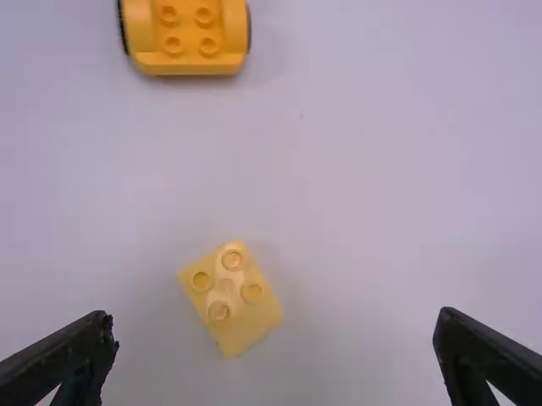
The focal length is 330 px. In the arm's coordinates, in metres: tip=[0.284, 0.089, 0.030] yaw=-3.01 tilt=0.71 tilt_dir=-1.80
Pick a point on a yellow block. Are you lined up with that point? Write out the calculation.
Yellow block: pixel (230, 296)
Going straight down, the gripper lands at: (241, 311)
Offset right in the picture: about -0.004 m
Offset up in the picture: about 0.007 m
Picture right, in the arm's axes = (cos(yaw), sin(yaw)) = (cos(-3.01), sin(-3.01)) = (-0.991, -0.131)
Picture up, in the arm's axes = (-sin(yaw), cos(yaw)) = (0.131, -0.991)
Move = offset right * picture right + offset up * picture up = -0.004 * (-0.991, -0.131) + 0.007 * (0.131, -0.991) = (0.005, -0.006) m
Goal = tip + move = (0.284, 0.089) + (0.005, -0.006) = (0.289, 0.083) m
Length of the move = sqrt(0.005^2 + (-0.006)^2) = 0.008 m
Lined up (within 0.02 m)? 0.008 < 0.02, so yes
